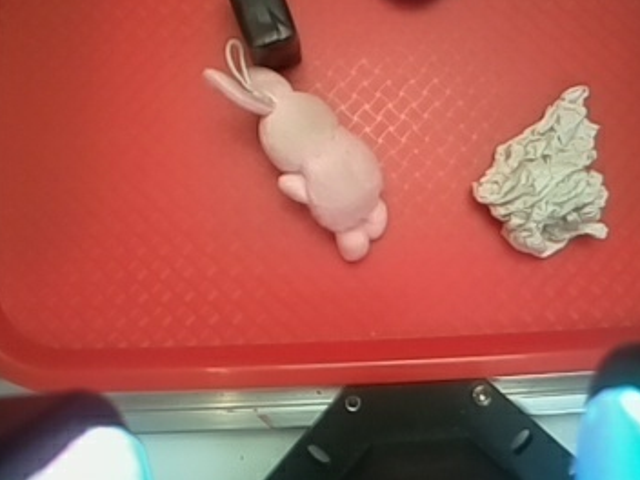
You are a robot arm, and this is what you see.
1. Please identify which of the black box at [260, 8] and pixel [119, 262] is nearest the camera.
The black box at [260, 8]
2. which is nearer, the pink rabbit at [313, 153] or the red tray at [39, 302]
The pink rabbit
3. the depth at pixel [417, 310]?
Around 28.8 cm
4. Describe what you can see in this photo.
A pink rabbit figure with a loop at its head lies on a red tray, with a pale crumpled object to its right and a black block near its head. Part of another dark object shows at the top edge. Black and blue parts of the gripper are visible along the bottom.
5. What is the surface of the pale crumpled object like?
It is covered in wrinkles and folds.
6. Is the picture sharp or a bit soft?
It is a bit soft, with fine details slightly blurred.
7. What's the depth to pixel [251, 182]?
Around 29.7 cm
